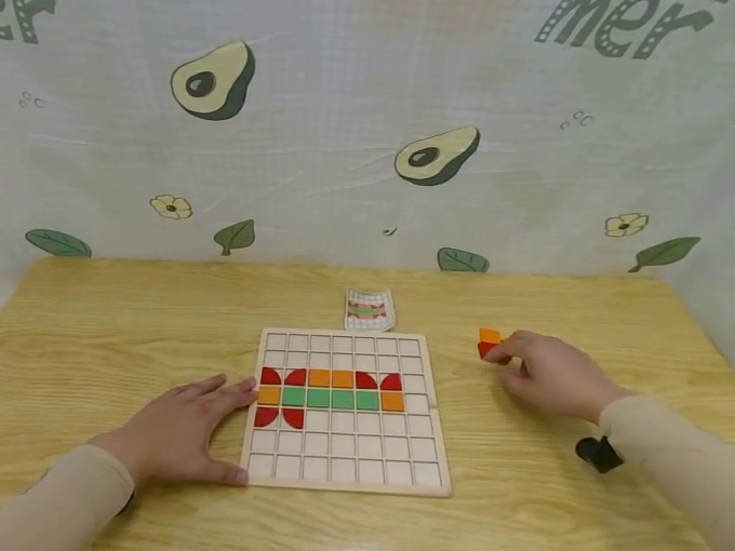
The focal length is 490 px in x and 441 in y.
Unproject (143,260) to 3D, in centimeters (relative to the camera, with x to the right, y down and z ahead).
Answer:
(-36.3, -2.5, 76.4)

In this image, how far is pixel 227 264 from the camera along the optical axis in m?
0.772

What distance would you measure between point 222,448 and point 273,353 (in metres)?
0.147

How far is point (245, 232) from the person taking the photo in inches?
27.67

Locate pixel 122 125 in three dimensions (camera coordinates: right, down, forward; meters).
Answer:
(-0.284, -0.193, 0.530)

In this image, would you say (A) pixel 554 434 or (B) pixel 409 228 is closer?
(A) pixel 554 434

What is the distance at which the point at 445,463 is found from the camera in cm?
57.3

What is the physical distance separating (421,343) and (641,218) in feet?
1.149

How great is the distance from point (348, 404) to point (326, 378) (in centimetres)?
4.5

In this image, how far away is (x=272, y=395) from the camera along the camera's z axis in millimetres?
607

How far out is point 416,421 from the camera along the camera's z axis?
1.999 ft

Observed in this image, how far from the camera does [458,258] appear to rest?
0.784 m

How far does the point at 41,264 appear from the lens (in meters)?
0.750

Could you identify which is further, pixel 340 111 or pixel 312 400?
pixel 312 400

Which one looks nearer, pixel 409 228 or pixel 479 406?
pixel 479 406

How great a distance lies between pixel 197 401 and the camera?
1.750 ft

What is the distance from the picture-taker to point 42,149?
55.7 cm

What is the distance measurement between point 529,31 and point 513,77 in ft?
0.173

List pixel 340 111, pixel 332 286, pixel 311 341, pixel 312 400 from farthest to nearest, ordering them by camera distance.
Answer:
pixel 332 286 → pixel 311 341 → pixel 312 400 → pixel 340 111

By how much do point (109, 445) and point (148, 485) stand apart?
0.102m

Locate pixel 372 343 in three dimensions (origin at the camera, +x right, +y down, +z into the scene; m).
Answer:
(0.004, 0.100, 0.685)

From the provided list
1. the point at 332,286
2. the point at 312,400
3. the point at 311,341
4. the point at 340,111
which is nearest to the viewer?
the point at 340,111

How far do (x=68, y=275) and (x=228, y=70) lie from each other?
47.8 centimetres
